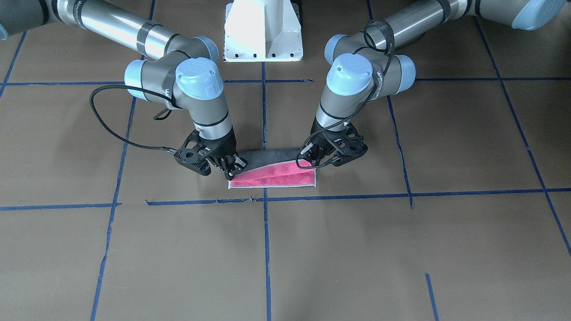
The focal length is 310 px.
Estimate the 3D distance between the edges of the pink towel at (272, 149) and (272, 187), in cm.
10.6
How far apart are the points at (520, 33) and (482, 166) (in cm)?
61.2
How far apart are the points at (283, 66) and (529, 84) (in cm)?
83.7
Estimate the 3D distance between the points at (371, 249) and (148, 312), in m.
0.558
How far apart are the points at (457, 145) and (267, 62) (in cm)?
64.9
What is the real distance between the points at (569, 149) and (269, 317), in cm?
101.7
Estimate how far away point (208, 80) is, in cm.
53.3
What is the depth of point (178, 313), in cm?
71.7
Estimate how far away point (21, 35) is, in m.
1.019
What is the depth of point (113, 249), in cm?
76.6
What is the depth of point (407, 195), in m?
0.858
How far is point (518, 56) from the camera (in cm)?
109.0
